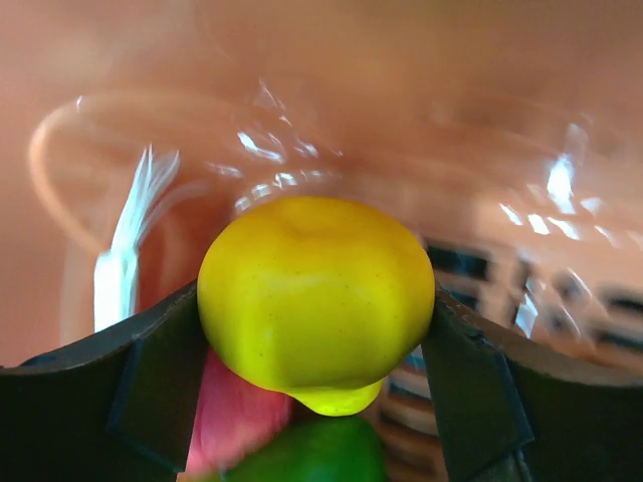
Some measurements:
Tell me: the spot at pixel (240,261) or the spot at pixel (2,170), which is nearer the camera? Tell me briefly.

The spot at pixel (240,261) is the nearer one.

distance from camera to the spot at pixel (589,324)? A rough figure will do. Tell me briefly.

Around 162 mm.

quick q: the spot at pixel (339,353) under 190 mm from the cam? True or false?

True

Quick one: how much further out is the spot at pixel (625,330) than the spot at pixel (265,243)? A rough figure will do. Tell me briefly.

My estimate is 49 mm.

